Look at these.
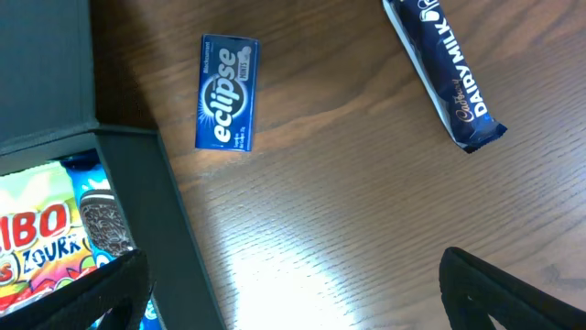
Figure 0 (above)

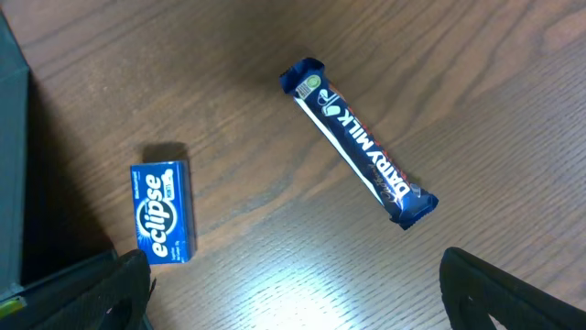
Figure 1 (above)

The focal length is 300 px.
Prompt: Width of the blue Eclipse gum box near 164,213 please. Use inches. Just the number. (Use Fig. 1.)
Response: 1.6

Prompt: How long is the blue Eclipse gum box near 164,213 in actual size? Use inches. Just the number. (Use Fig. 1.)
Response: 3.0

